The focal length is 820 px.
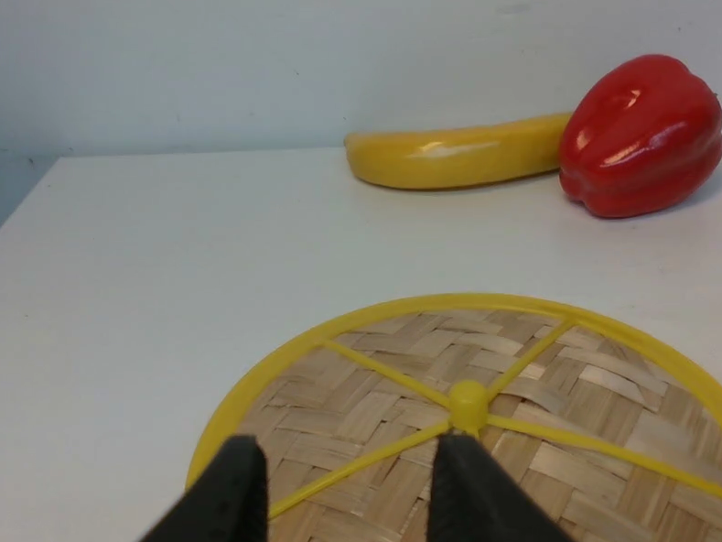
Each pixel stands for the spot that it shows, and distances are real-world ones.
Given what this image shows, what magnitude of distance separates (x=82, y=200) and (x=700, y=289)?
0.377m

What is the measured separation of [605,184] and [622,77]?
0.063 meters

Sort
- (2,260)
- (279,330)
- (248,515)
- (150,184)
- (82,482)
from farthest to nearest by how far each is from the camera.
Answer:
(150,184) > (2,260) > (279,330) > (82,482) > (248,515)

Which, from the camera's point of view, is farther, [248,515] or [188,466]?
[188,466]

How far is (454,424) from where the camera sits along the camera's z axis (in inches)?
11.89

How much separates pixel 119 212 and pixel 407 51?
0.213 metres

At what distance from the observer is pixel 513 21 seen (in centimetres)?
52.3

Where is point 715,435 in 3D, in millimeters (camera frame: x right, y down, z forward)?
(133, 62, 316)

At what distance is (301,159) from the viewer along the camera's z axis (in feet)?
1.858

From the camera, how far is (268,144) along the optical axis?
58.5 cm

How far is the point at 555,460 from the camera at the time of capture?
11.54 inches

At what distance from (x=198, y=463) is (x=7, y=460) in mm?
89

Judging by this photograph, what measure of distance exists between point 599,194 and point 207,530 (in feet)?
1.320

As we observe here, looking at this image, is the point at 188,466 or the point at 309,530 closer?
the point at 309,530

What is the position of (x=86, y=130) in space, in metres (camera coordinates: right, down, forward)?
(-0.196, -0.101, 0.588)

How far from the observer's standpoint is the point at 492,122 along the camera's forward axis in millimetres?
566

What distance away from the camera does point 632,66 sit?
467 millimetres

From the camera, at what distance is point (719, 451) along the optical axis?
30.8 cm

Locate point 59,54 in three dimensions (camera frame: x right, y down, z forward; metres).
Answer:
(-0.203, -0.146, 0.555)

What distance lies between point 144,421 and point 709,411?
9.27 inches

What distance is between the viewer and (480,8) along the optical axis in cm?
52.0

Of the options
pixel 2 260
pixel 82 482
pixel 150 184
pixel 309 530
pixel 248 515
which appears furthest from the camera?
pixel 150 184
